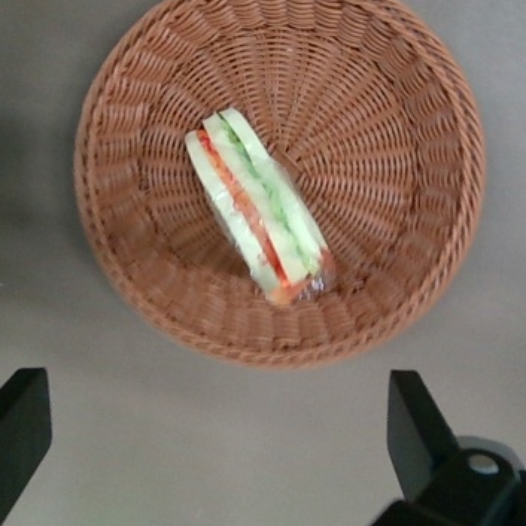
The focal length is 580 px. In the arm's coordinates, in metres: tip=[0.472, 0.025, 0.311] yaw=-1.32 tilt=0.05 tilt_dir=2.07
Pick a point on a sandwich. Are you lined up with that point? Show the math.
Sandwich: at (267, 221)
Going straight down, the gripper lands at: (261, 213)
Gap right in the image ≈ 0.003 m
Gap up in the image ≈ -0.004 m
Image right, in the arm's axes = (cos(yaw), sin(yaw)) = (cos(-1.32), sin(-1.32)) = (0.248, -0.969)
Image up, in the arm's axes = (-sin(yaw), cos(yaw)) = (0.969, 0.248)
Move = gap right · image right + gap up · image up = 0.003 · (0.248, -0.969) + (-0.004) · (0.969, 0.248) = (-0.003, -0.004) m
Target = tip + move = (0.472, 0.025) + (-0.003, -0.004) = (0.469, 0.021) m
Length of the move = √((-0.003)² + (-0.004)²) = 0.005 m
Lined up (within 0.02 m)? 0.005 < 0.02, so yes
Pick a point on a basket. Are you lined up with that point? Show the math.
Basket: at (353, 94)
Going straight down, the gripper lands at: (261, 213)
Gap right in the image ≈ 0.067 m
Gap up in the image ≈ 0.076 m
Image right, in the arm's axes = (cos(yaw), sin(yaw)) = (cos(-1.32), sin(-1.32)) = (0.248, -0.969)
Image up, in the arm's axes = (-sin(yaw), cos(yaw)) = (0.969, 0.248)
Move = gap right · image right + gap up · image up = 0.067 · (0.248, -0.969) + 0.076 · (0.969, 0.248) = (0.090, -0.046) m
Target = tip + move = (0.472, 0.025) + (0.090, -0.046) = (0.562, -0.021) m
Length of the move = √(0.090² + (-0.046)²) = 0.101 m
Lined up (within 0.02 m)? 0.101 ≥ 0.02, so no
